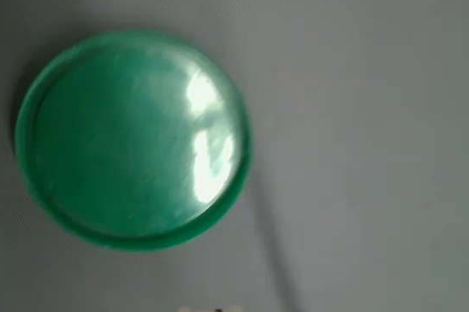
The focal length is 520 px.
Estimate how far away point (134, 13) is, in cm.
18.3
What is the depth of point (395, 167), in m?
0.213
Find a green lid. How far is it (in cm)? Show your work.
Position in the image: (133, 138)
Edges: (15, 140), (249, 140)
Size in the image = 249 - 15 = 234 px
Real size ≈ 8.7 cm
Depth = focal length × real size / size in the image = 520 × 8.7 / 234 = 19.3 cm
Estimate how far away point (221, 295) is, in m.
0.229
